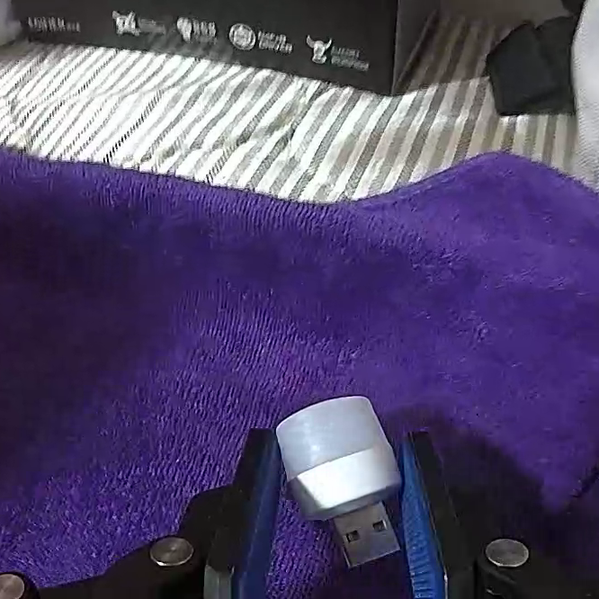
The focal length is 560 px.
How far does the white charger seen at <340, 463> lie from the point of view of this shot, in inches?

4 in.

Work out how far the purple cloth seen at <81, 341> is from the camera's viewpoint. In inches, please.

6 in.

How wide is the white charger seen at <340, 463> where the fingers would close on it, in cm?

2 cm.

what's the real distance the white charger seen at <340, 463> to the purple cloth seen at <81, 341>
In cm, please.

9 cm.

